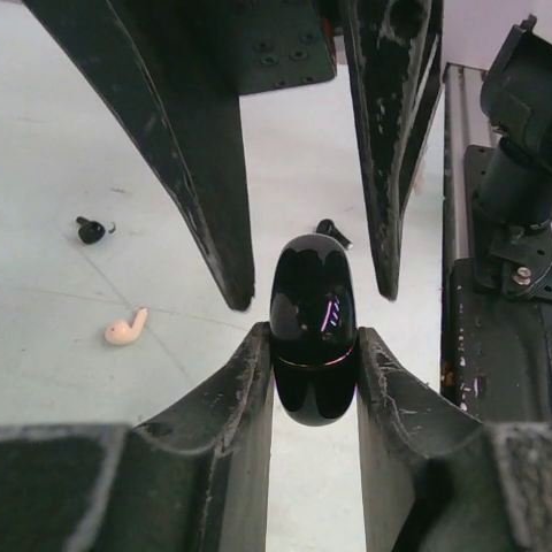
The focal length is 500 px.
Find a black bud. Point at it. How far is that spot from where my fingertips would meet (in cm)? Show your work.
Where the fingertips would meet: pixel (320, 336), depth ≈ 14.9 cm
Black bud: pixel (313, 305), depth ≈ 12.1 cm
Ahead = object depth - fingertip depth = 12.1 - 14.9 = -2.8 cm
Right of the fingertips ≈ -0.1 cm
Down from the fingertips ≈ -1.1 cm
Distance = √(ahead² + right² + down²) = √((-2.8)² + (-0.1)² + (-1.1)²) = 3.0 cm
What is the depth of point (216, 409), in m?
0.084
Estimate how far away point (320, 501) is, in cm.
25.3
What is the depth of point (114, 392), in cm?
28.1
